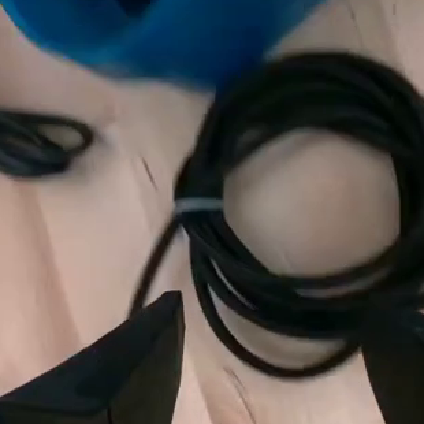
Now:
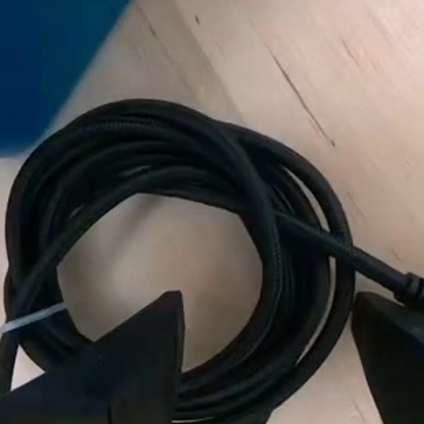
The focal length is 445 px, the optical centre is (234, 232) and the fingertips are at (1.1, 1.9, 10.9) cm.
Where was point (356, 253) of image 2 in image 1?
out of view
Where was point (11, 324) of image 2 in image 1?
[184, 206]
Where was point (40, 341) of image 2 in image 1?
[200, 227]
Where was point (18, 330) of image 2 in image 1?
[186, 214]
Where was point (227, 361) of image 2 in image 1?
[357, 280]
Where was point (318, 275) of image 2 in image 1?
out of view
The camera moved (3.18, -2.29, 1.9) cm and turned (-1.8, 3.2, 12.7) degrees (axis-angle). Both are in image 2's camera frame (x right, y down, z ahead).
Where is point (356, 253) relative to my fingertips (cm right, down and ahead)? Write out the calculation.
Match in image 1: out of view, so can't triangulate
Depth: about 9.7 cm
Right of the camera = (x - centre x) * depth / focal length = (356 - 234) * 9.7 / 445 = 2.7 cm
Down from the camera = (y - centre y) * depth / focal length = (253 - 232) * 9.7 / 445 = 0.5 cm
Offset = (right, down, depth) - fingertips = (2.7, 0.5, 9.7) - (1.1, 1.9, 10.9) = (1.6, -1.4, -1.2) cm
Would closing now pinch that exact spot? maybe
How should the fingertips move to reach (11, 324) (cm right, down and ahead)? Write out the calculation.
Match in image 1: (184, 206)
Lens distortion: small
Corrected for the turn = (184, 206) rotated by (1.8, -3.2, -12.7) degrees = (153, 206)
Parallax in x = 153 - 11 = 142 px
Pixels from centre = 153 - 234 = -81 px
Depth = (focal length * move right - pixels from centre * move ahead) / parallax = (445 * 3.18 - (-81) * 1.9) / 142 = (1415.1 - (-153.9)) / 142 = 1569 / 142 = 11.0 cm
Right of the camera = (x - centre x) * depth / focal length = (11 - 234) * 11.0 / 445 = -5.5 cm
Down from the camera = (y - centre y) * depth / focal length = (324 - 232) * 11.0 / 445 = 2.3 cm
Offset = (right, down, depth) - fingertips = (-5.5, 2.3, 11.0) - (1.1, 1.9, 10.9) = (-6.6, 0.4, 0.1) cm
Would closing now pinch that exact spot? no
